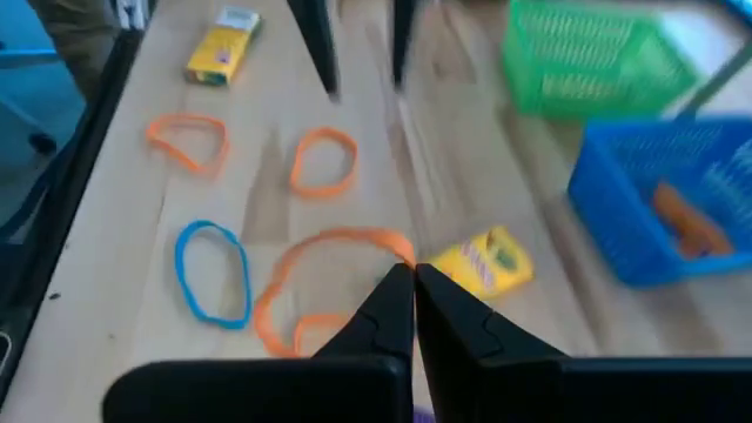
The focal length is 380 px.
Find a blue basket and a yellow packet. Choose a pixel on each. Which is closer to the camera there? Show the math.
Blue basket: pixel (685, 152), depth: about 30.4 cm
Yellow packet: pixel (487, 263), depth: about 24.0 cm
Depths: 24.0 < 30.4
Closer to the camera: yellow packet
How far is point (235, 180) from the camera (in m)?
0.271
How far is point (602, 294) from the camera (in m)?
0.252
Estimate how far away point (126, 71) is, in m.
0.324
